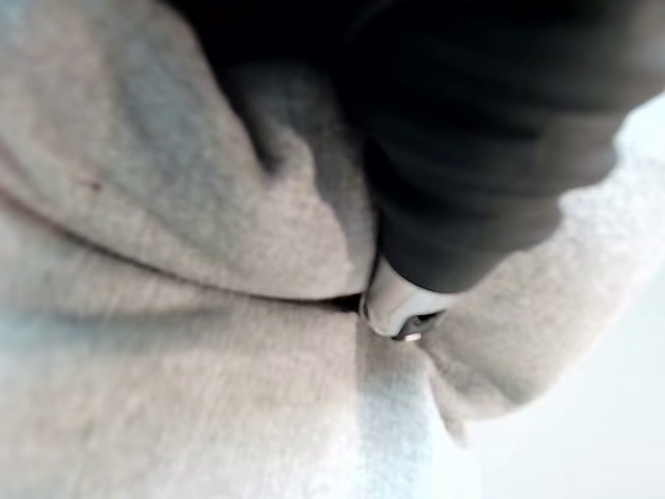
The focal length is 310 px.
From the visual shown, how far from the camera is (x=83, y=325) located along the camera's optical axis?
72mm

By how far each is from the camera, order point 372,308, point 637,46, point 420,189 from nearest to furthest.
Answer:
point 637,46 → point 420,189 → point 372,308

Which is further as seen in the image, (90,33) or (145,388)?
(145,388)

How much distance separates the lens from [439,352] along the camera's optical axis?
0.337ft

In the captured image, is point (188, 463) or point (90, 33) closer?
point (90, 33)

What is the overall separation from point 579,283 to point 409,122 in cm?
6.1

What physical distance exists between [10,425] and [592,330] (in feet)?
0.441

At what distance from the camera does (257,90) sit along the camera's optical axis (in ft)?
0.201

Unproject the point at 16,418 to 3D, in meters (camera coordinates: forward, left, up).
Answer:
(0.061, 0.064, -0.032)

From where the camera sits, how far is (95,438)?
6.5cm

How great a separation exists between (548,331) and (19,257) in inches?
5.18

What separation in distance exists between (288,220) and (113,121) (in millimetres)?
38

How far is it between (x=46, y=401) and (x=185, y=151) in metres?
0.059

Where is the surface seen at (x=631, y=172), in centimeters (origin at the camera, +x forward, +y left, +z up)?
(6.8, -6.2, 1.9)

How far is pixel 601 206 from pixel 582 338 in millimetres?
37

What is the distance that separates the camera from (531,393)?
99mm

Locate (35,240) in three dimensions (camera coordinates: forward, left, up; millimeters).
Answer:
(71, 70, 4)

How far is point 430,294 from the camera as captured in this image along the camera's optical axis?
76mm

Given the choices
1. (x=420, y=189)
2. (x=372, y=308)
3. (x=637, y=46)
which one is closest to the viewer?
(x=637, y=46)

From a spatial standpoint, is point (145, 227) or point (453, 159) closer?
point (453, 159)

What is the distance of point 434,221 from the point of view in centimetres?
6.2

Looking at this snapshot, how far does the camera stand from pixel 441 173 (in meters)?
0.054

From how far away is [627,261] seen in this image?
74 mm
